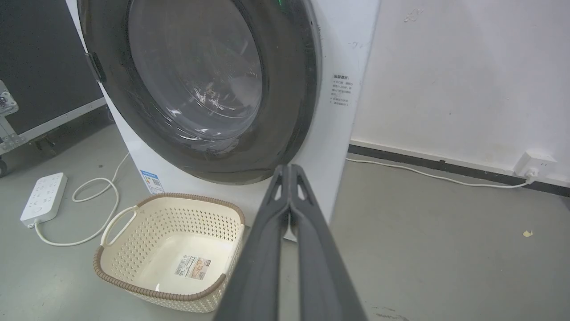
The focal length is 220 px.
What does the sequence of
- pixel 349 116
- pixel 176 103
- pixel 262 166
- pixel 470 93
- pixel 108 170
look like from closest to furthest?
pixel 349 116, pixel 262 166, pixel 176 103, pixel 470 93, pixel 108 170

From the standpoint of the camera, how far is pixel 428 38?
67.8cm

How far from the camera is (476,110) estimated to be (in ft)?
2.440

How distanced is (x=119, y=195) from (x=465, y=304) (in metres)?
1.120

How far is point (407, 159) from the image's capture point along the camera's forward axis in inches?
36.44

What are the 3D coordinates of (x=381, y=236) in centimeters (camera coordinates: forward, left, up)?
(67.2, -30.4, -24.3)

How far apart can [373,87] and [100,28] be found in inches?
31.91

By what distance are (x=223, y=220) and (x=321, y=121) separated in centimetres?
39.9

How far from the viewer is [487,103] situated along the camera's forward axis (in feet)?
2.370

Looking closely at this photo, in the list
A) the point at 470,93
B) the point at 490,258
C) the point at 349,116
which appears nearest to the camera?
the point at 349,116

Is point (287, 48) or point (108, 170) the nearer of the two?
point (287, 48)

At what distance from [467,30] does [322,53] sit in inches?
25.29

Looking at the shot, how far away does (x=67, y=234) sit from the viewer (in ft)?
2.155

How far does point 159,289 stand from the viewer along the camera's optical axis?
0.535m

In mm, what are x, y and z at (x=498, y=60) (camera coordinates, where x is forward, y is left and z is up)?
(648, -675, 309)

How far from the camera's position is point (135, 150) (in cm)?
62.8

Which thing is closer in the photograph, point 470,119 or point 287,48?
point 287,48

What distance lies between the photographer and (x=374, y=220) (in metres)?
0.720

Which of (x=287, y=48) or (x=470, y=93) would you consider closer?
(x=287, y=48)

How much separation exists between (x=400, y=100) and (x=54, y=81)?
1432mm

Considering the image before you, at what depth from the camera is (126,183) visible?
0.847 meters

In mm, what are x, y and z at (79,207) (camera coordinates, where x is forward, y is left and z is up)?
(747, 725, -174)

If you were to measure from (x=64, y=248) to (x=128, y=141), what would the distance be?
0.385 meters
